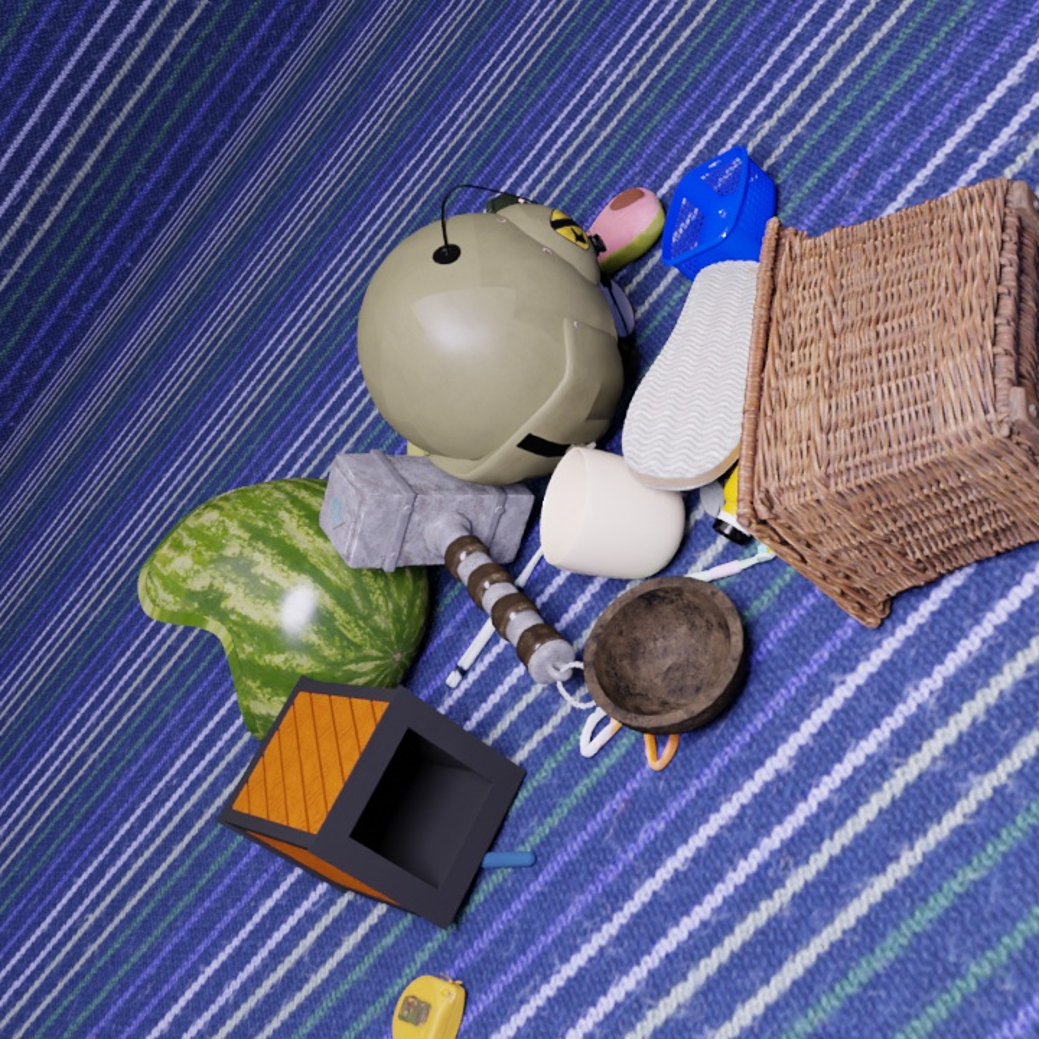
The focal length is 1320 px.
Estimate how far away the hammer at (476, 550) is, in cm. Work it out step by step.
Edge pixels: (322, 503), (580, 665)
Physical size parallel to the image plane ≈ 25.5 cm
Size in pixels = √((580 − 322)² + (665 − 503)²) = 305 px
Distance from the camera = focal length × physical size / size in pixels = 1320 × 25.5 / 305 = 110.4 cm
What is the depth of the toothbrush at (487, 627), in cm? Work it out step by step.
Edge pixels: (540, 551), (449, 688)
Physical size parallel to the image plane ≈ 15.1 cm
Size in pixels = √((540 − 449)² + (688 − 551)²) = 164 px
Distance from the camera = focal length × physical size / size in pixels = 1320 × 15.1 / 164 = 121.5 cm
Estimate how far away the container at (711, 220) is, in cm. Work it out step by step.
Edge pixels: (743, 147), (689, 279)
Physical size parallel to the image plane ≈ 13.0 cm
Size in pixels = √((743 − 689)² + (279 − 147)²) = 143 px
Distance from the camera = focal length × physical size / size in pixels = 1320 × 13.0 / 143 = 120.0 cm
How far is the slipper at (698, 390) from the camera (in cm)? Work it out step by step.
Edge pixels: (704, 268), (681, 491)
Physical size parallel to the image plane ≈ 18.5 cm
Size in pixels = √((704 − 681)² + (491 − 268)²) = 224 px
Distance from the camera = focal length × physical size / size in pixels = 1320 × 18.5 / 224 = 109.0 cm
